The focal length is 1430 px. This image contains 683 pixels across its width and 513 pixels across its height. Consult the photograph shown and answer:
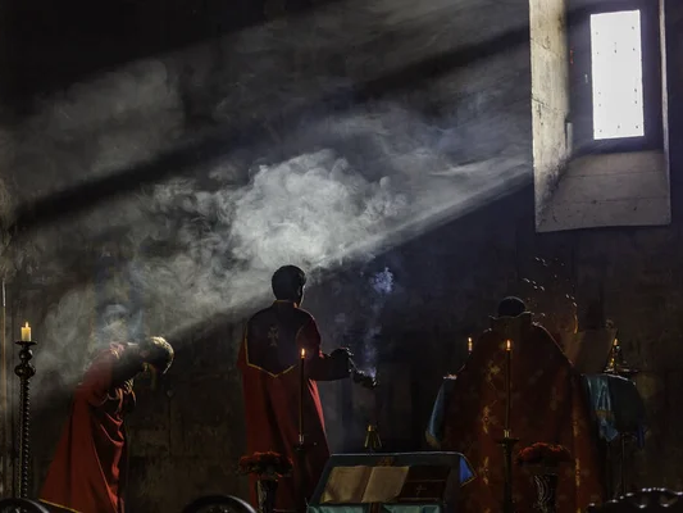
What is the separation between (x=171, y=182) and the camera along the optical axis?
38.6 ft

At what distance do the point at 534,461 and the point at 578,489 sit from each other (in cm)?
132

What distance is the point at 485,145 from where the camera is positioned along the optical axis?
1099cm

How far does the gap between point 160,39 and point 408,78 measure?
7.07 feet

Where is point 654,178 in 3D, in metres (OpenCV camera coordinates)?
(2.36, -0.59, 10.78)

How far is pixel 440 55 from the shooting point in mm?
11220

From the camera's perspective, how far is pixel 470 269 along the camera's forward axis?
10853mm

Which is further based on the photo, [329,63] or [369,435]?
[329,63]

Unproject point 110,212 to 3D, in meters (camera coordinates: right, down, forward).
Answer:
(-1.92, -0.37, 11.86)

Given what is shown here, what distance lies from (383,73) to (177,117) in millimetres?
1803

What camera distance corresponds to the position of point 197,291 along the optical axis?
11592 mm

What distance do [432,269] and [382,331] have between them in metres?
0.61

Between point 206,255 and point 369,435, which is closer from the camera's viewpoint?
point 369,435

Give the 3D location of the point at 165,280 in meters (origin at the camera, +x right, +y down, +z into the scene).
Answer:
(-1.44, 0.19, 11.68)

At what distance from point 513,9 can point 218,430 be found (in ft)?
13.3

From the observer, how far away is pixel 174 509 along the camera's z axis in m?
11.3

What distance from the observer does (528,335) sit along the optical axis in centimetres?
885

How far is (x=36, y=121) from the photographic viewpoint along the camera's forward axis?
39.4 feet

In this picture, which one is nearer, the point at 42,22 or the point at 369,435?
the point at 369,435

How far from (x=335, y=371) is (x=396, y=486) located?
3.97 ft

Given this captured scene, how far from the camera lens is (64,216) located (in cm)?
1193
